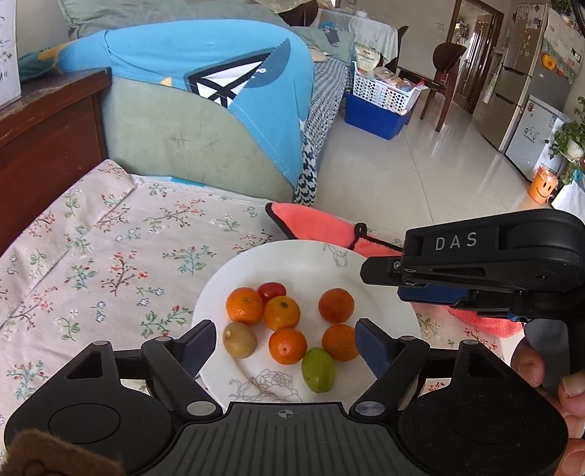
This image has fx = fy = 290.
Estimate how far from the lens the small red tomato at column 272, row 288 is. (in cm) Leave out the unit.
25.1
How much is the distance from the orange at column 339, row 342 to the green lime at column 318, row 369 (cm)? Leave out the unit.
3.0
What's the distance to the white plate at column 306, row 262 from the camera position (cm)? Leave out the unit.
29.8
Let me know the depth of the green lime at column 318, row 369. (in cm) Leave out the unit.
19.6
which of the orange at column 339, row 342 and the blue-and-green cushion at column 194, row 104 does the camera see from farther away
blue-and-green cushion
